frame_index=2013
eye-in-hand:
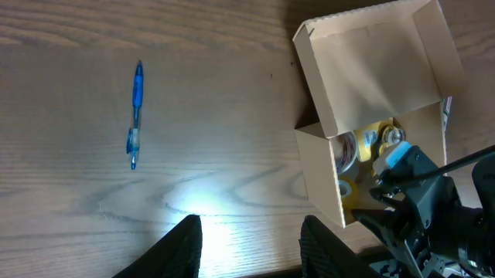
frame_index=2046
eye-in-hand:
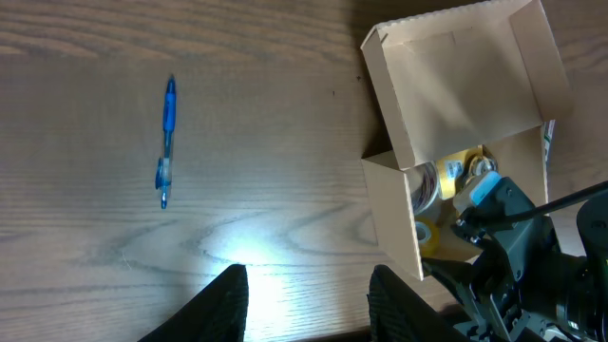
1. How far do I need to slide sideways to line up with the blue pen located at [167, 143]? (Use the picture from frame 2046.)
left: 153 mm
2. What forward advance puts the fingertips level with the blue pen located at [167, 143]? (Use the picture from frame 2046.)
249 mm
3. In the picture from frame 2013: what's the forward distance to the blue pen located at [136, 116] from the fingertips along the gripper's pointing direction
248 mm
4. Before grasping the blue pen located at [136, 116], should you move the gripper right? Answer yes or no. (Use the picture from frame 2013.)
no
